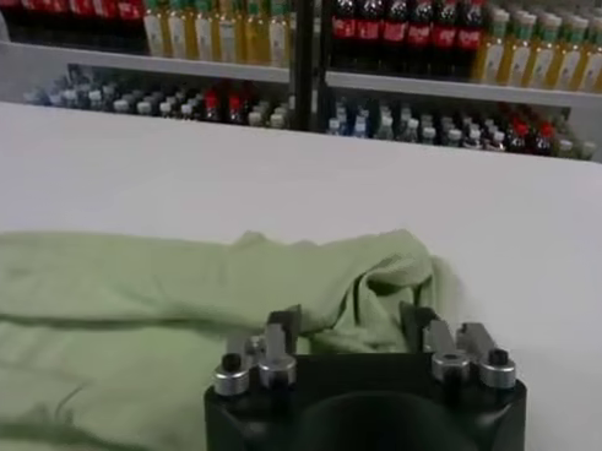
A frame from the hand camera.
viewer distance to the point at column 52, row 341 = 26.1 cm.
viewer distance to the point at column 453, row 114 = 139.6 cm.
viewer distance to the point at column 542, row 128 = 120.8 cm.
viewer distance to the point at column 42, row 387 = 23.2 cm.
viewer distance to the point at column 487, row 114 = 136.7 cm.
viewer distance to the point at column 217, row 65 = 120.4 cm.
